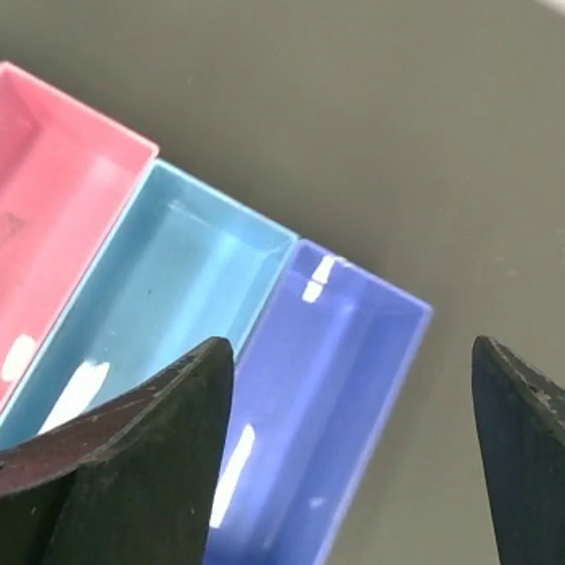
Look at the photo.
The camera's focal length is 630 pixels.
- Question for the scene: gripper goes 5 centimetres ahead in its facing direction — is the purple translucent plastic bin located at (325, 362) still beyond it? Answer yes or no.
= Yes
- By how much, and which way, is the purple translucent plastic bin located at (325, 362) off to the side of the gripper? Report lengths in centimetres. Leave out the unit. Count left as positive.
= +1.9
